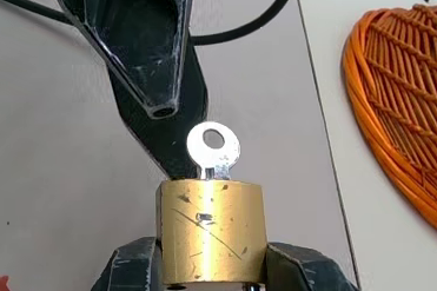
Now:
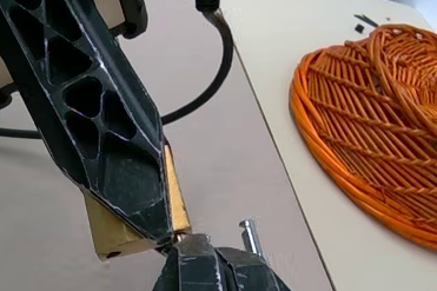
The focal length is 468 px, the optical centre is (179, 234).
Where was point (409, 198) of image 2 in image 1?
out of view
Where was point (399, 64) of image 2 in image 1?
out of view
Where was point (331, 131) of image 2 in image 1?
[382, 98]
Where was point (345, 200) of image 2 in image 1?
[381, 175]
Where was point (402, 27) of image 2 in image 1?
out of view
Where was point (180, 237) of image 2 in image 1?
moved
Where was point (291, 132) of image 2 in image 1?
[338, 91]
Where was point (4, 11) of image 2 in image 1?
moved
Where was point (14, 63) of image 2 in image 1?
moved
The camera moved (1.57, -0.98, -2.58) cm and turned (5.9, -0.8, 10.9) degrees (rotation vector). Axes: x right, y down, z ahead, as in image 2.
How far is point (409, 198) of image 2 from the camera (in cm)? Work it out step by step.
Match in image 1: out of view, so can't triangulate
Depth ≈ 38.7 cm
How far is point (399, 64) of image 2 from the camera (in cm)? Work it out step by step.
Match in image 1: out of view, so can't triangulate
Depth ≈ 43.5 cm
